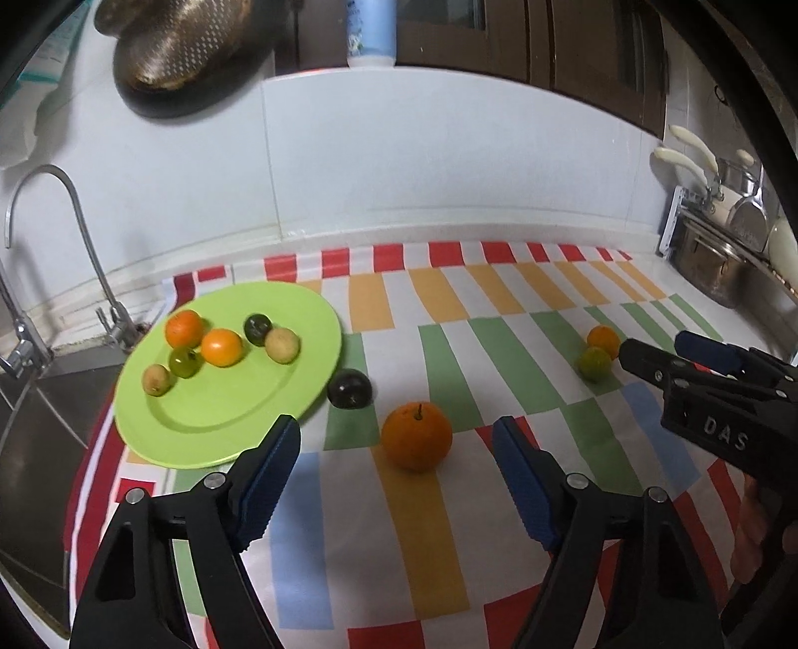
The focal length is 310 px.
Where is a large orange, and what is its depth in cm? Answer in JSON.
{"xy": [416, 435], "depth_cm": 15.6}
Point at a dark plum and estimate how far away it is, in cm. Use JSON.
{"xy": [350, 389], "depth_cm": 19.4}
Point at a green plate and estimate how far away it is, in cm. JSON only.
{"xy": [223, 419], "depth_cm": 18.9}
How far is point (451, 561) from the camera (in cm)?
12.6
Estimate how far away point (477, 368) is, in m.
0.235
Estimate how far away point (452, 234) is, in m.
0.379
